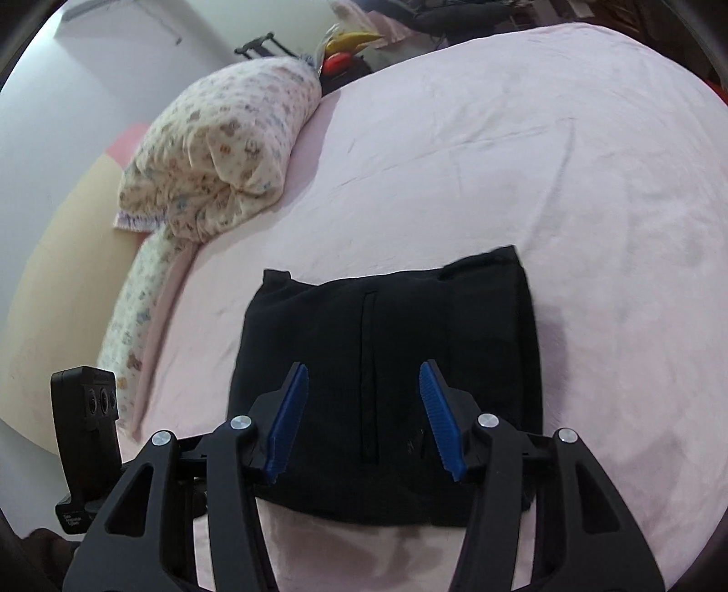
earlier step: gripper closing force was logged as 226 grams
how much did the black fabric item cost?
can't tell its price from a photo.
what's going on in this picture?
a gripper with blue pads is held over a piece of black fabric lying on a pale pink bed, with floral bedding off to the left.
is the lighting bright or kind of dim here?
it's kind of dim and soft, with the edges of the view darker.
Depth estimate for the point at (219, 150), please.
about 43.1 cm
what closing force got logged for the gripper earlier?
226 grams
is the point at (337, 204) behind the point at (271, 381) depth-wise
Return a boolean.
true
